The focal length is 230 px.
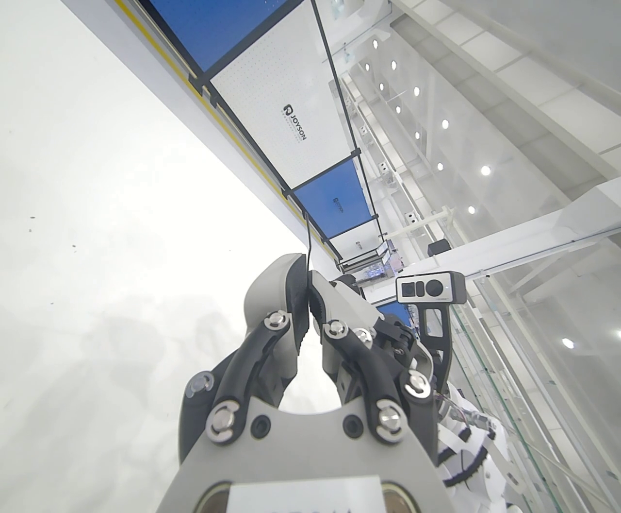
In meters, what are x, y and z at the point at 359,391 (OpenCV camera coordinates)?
(0.017, 0.041, 0.074)

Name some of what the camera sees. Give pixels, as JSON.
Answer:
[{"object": "black zip tie", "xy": [309, 234]}]

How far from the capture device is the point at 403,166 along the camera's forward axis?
16.430ft

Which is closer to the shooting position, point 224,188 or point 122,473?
point 122,473

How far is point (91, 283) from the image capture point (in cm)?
17.7

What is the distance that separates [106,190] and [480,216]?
506.5cm

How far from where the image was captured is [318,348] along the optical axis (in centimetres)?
55.0

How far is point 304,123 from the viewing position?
2.079m

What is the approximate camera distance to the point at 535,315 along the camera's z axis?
11.710ft

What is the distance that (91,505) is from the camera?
127 mm

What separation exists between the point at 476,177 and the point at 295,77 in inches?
142.58

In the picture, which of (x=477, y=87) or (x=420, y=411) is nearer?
(x=420, y=411)

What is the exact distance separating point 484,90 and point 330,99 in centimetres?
311.6

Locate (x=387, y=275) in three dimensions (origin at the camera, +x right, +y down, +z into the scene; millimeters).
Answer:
(1399, 83, 3818)

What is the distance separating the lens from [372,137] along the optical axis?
492.4 cm

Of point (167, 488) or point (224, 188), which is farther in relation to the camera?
point (224, 188)

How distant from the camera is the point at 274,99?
1.913 meters

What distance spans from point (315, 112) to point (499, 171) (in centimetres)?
320.5
